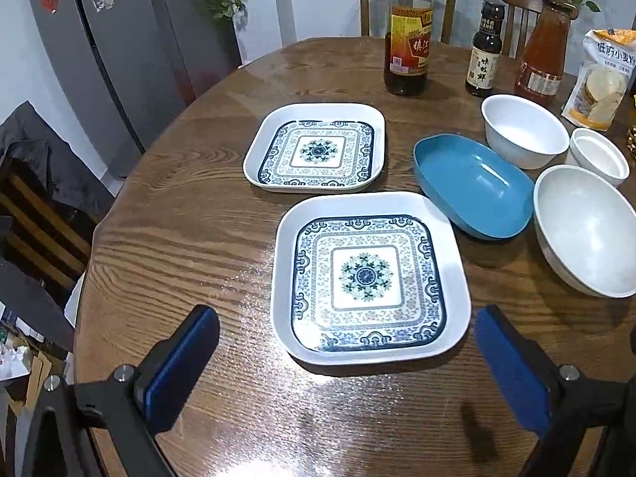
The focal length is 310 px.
**Question:** Ignore everything else; how wide is the patterned square plate at pixel (369,284) (inches)?
**Answer:** 6.2

**Question:** Which of the grey fridge at pixel (132,44) or the blue plate at pixel (483,193) is the shorter distance from the camera?
**Answer:** blue plate

**Question:** What's the camera depth reading for the patterned square plate at pixel (369,284) (inches)?
**Answer:** 9.5

**Question:** Based on this photo, what's the distance between the patterned square plate at pixel (369,284) and the blue plate at pixel (483,193) (inches)?
**Answer:** 6.2

